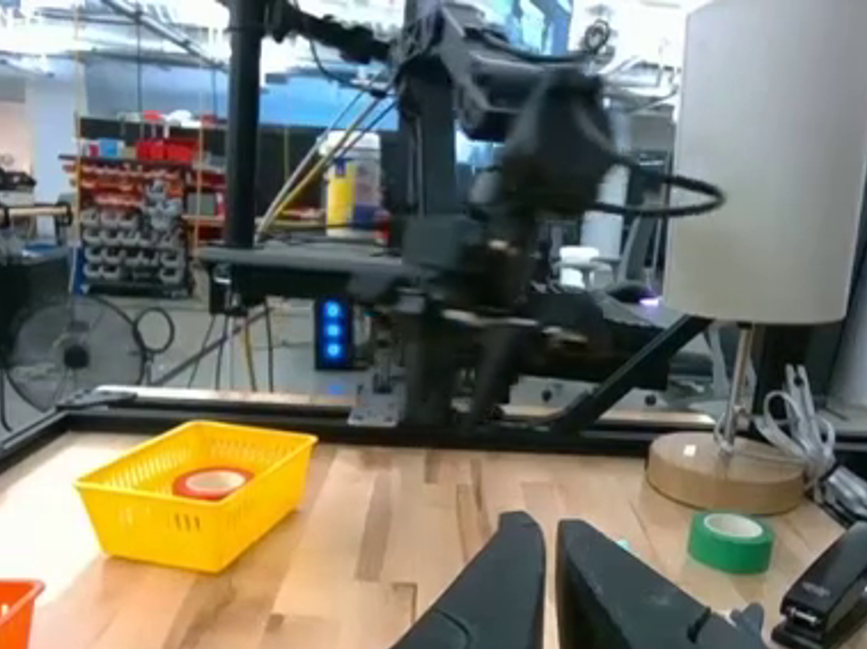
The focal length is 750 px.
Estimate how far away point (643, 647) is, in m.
0.07
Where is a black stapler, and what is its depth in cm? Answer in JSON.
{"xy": [833, 599], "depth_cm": 42.6}
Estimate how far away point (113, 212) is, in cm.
350.7
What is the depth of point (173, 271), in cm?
361.2
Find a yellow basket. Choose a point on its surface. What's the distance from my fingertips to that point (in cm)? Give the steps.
Where the fingertips would meet: pixel (550, 550), depth ≈ 11.0 cm
Yellow basket: pixel (161, 528), depth ≈ 47.1 cm
Forward = object depth - fingertip depth = 47.1 - 11.0 = 36.1 cm
Right of the fingertips ≈ -21.3 cm
Down from the fingertips ≈ 5.0 cm
Total distance = sqrt(forward^2 + right^2 + down^2) = sqrt(36.1^2 + (-21.3)^2 + 5.0^2) = 42.2 cm
